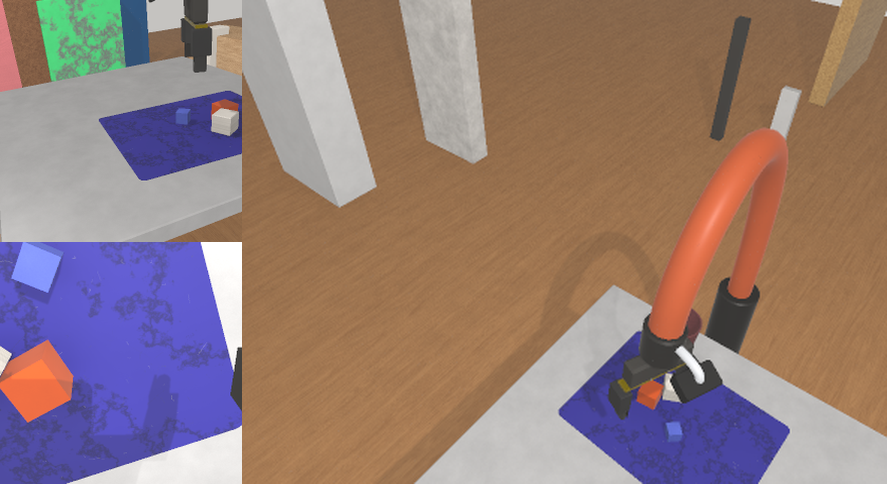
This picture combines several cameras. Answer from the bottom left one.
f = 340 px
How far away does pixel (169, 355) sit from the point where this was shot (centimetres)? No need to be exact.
The distance between the lens and pixel (169, 355) is 27 centimetres.
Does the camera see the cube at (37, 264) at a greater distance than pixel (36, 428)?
No.
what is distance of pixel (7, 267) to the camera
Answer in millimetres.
The camera is separated from pixel (7, 267) by 227 millimetres.
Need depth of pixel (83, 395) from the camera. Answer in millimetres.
Pixel (83, 395) appears at a camera distance of 275 millimetres.
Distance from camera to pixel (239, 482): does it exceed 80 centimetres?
No.
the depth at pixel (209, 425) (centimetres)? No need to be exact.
The distance from the camera to pixel (209, 425) is 30 centimetres.
